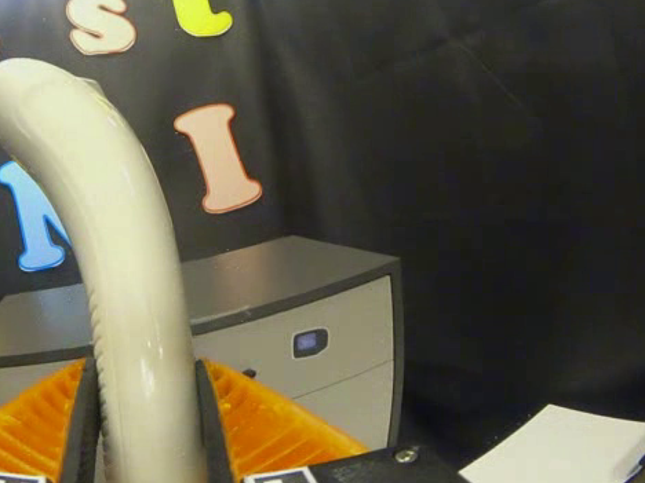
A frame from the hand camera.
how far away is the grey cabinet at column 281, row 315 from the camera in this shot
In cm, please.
around 48.4 cm

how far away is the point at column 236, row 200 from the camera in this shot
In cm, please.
around 110.5 cm

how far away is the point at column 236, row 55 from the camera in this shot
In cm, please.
around 113.0 cm

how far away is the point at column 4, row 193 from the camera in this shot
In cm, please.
around 81.8 cm

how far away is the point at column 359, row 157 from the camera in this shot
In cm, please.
around 104.9 cm

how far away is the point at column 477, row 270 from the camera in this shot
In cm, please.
around 84.2 cm

